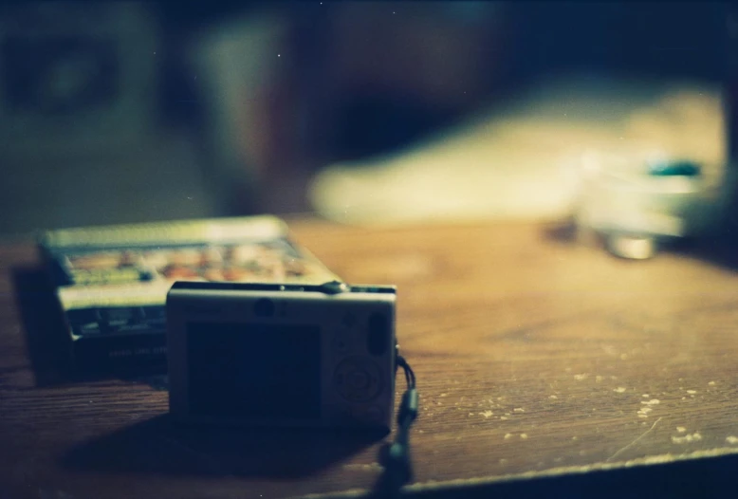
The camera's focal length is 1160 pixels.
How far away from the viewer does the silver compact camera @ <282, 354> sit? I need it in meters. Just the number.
0.432
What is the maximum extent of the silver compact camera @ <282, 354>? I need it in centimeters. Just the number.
8.5
